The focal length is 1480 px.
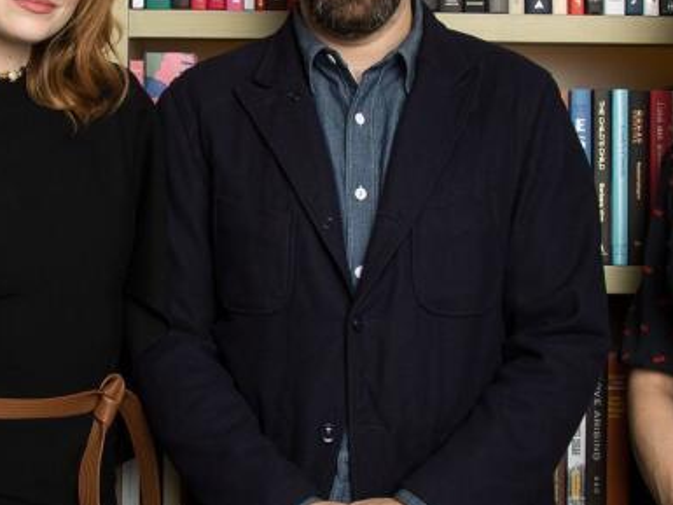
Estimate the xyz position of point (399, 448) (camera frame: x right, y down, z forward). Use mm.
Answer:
(75, 237, 1784)

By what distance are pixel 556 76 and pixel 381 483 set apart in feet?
3.47

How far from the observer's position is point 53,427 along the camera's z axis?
174 centimetres

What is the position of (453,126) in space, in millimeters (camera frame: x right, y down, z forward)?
(144, -156, 1855)

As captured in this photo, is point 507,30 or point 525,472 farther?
point 507,30

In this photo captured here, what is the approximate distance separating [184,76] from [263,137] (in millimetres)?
161

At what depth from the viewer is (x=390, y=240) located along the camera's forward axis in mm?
1794

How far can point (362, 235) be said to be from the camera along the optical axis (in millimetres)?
1829

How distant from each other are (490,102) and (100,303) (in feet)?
1.81

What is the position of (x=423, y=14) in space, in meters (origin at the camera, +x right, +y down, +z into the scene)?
(0.11, -0.31, 1.94)

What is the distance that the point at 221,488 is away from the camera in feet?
5.67

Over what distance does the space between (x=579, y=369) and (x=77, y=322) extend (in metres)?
0.61

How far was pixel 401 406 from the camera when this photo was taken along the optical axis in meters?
1.78

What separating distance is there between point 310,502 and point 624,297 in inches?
32.0

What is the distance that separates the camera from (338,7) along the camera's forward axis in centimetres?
183

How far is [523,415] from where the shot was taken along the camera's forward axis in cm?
177

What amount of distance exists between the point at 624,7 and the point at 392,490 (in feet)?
2.88

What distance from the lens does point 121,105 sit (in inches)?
73.0

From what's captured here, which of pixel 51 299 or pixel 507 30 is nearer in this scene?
pixel 51 299

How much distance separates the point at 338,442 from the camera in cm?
178

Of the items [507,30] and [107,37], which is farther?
[507,30]
